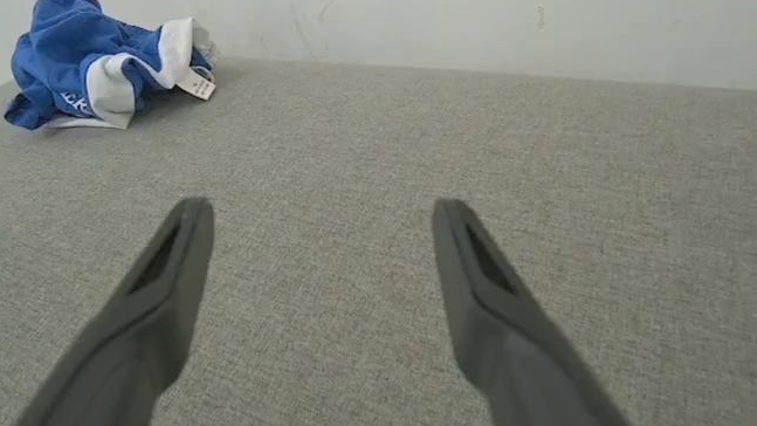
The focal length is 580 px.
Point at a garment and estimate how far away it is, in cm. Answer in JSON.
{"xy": [91, 60], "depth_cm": 40.4}
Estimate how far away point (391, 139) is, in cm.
34.1
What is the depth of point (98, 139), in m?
0.408
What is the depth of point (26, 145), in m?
0.429
